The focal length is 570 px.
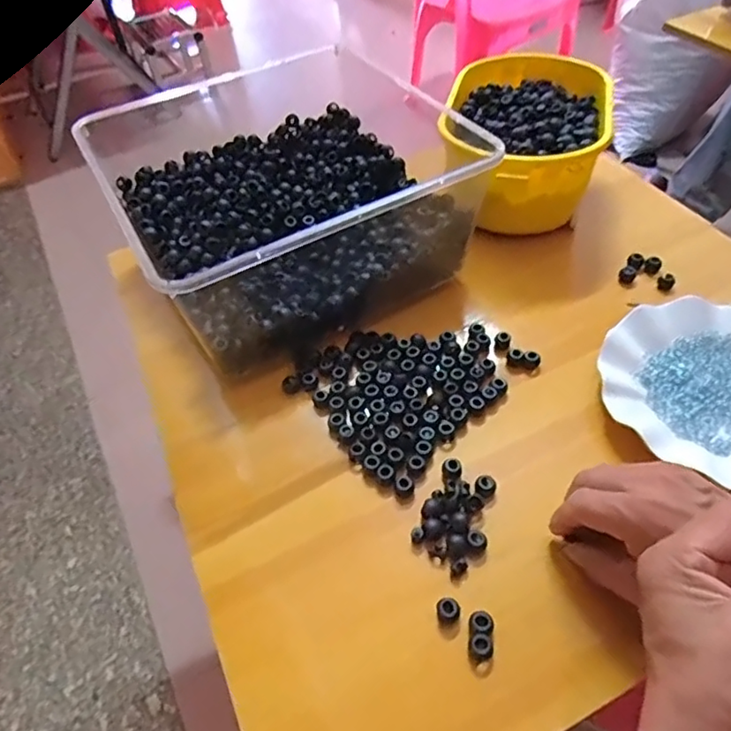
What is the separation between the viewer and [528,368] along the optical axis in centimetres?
49.9

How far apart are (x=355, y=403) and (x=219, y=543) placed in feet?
0.493

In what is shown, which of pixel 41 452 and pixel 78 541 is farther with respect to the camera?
pixel 41 452

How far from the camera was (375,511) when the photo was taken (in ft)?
1.403

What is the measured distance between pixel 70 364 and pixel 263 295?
0.904 metres

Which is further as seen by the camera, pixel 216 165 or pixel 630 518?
pixel 216 165

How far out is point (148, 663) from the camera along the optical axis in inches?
32.84

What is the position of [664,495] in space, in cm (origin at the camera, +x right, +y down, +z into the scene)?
(17.1, 7.4, 32.8)

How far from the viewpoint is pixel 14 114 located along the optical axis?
2113mm

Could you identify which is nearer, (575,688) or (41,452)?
(575,688)

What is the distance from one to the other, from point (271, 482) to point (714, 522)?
0.303 m

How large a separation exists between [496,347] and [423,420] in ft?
0.360

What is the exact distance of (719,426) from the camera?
443 millimetres

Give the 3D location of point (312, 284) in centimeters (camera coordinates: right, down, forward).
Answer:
(-4.9, -7.5, 53.5)

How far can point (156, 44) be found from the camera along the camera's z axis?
2091 millimetres

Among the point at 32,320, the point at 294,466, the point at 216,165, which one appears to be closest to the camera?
the point at 294,466

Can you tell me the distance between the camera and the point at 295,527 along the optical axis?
428mm

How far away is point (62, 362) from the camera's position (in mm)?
1238

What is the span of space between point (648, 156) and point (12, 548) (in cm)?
174.0

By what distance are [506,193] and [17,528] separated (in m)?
0.969

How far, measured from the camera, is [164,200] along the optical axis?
575 mm

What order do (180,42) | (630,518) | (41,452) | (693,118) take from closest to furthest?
(630,518) → (41,452) → (693,118) → (180,42)

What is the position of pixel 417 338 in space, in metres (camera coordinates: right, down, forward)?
(0.046, -0.024, 0.515)
